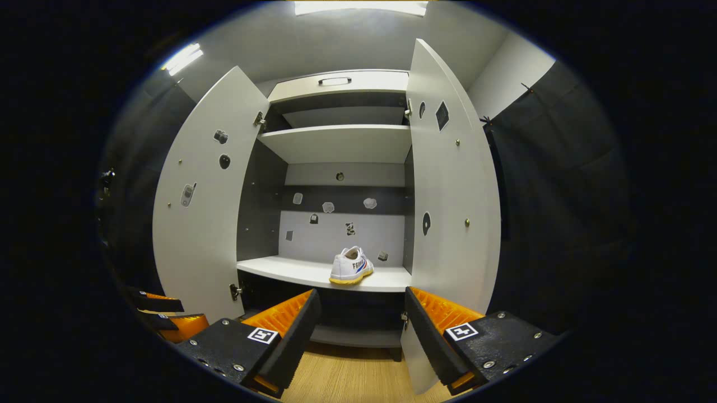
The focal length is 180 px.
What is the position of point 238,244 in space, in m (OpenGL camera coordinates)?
(-0.357, -0.131, -0.432)

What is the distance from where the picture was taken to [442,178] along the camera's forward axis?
0.745 ft

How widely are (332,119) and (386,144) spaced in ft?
0.898

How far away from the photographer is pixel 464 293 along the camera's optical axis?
132mm

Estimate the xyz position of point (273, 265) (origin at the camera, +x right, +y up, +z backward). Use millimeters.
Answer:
(-267, -209, -485)

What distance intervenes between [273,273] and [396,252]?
441 mm

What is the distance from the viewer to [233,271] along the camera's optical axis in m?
0.382

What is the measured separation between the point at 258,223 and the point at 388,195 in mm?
495

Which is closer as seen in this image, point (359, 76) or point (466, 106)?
point (466, 106)

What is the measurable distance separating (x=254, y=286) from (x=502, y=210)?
1181mm

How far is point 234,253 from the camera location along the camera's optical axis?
0.402 metres

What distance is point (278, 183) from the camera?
664mm

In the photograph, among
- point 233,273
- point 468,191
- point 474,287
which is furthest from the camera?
point 233,273

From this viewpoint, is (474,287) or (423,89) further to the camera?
(423,89)

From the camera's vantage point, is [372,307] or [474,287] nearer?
[474,287]

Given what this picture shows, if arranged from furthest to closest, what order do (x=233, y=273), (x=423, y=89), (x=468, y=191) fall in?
(x=233, y=273)
(x=423, y=89)
(x=468, y=191)

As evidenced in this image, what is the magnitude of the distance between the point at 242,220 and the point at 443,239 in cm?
51.9

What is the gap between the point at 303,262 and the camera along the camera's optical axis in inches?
23.58

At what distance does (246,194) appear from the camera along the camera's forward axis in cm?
46.3

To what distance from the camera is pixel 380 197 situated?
68.9 centimetres

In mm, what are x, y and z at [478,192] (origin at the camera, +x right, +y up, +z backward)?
(108, 14, -137)

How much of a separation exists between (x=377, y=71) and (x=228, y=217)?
0.729m

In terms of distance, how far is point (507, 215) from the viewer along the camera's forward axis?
2.265 ft
